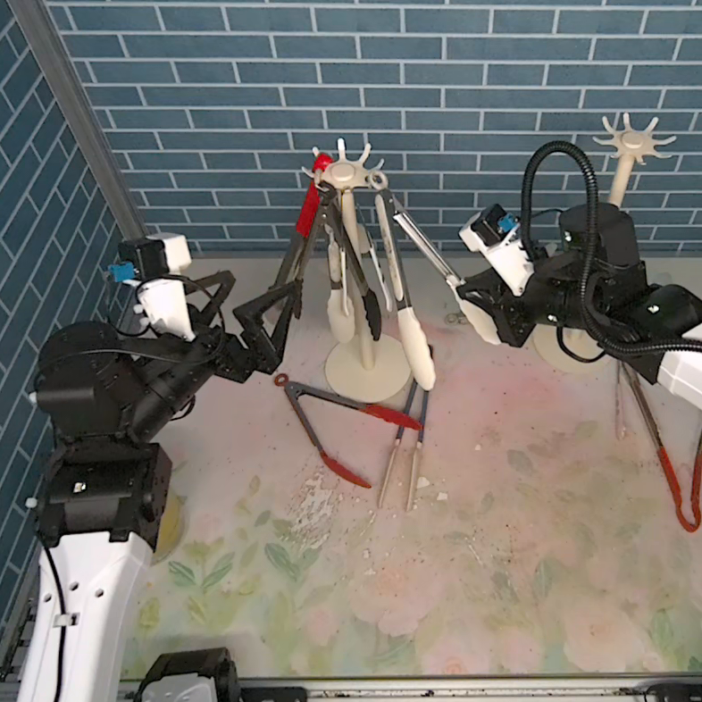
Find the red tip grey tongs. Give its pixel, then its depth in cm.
(393, 416), 100.2 cm
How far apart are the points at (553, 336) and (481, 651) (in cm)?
40.7
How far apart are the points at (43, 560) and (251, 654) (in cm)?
42.3
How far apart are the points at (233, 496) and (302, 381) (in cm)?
20.6
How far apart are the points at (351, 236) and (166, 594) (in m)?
0.519
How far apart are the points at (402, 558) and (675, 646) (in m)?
0.357
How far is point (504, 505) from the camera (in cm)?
92.4
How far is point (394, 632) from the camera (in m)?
0.818
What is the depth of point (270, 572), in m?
0.867
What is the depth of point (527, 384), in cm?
105.9
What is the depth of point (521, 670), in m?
0.790
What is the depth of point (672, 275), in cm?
121.7
